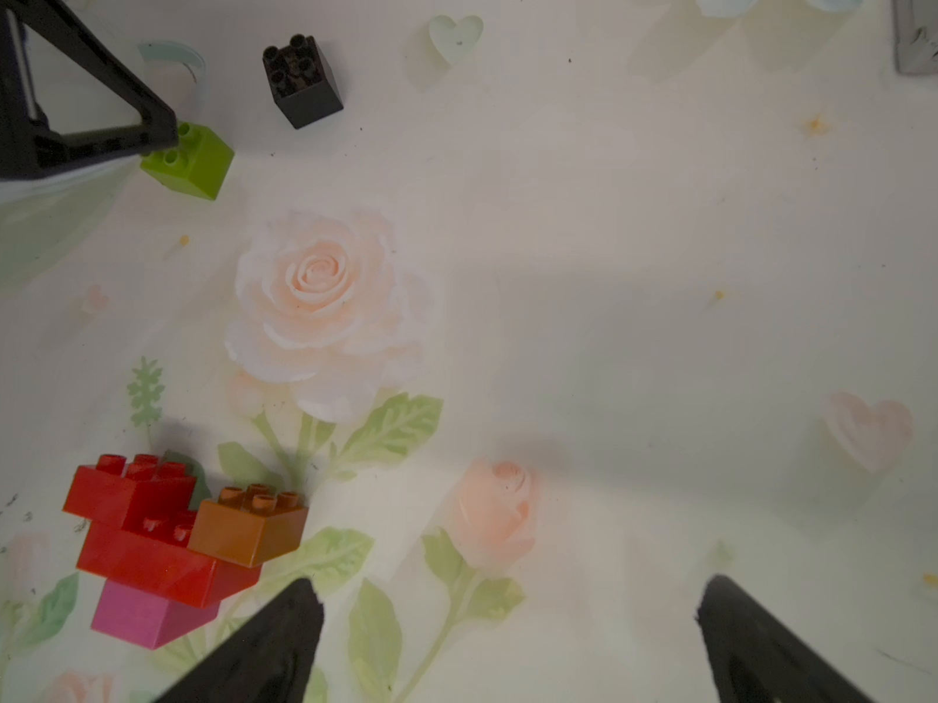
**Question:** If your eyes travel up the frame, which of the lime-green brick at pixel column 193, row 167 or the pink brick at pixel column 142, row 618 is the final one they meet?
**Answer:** the lime-green brick

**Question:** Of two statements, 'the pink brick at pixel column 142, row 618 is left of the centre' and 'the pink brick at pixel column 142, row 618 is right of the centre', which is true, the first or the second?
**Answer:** the first

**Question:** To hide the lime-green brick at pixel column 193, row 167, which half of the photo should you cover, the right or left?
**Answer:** left

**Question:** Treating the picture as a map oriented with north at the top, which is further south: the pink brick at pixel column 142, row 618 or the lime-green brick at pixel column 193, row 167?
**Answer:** the pink brick

